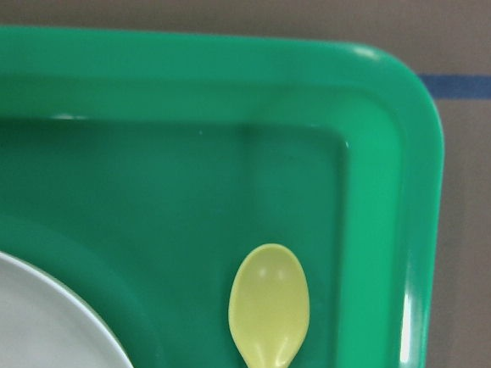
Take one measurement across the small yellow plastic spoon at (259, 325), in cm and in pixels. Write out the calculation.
Actual span ≈ 3.4 cm
Edges: (230, 325), (308, 325)
Span in the image = 308 - 230 = 78 px
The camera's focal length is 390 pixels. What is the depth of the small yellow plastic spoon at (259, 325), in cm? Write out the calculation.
Distance = focal length × actual span / span in the image = 390 × 3.4 / 78 = 17.0 cm
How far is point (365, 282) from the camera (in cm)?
17.7
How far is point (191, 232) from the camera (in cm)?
17.2
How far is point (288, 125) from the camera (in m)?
0.171
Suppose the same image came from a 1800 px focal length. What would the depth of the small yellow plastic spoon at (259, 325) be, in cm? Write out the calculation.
Distance = focal length × actual span / span in the image = 1800 × 3.4 / 78 = 78.5 cm
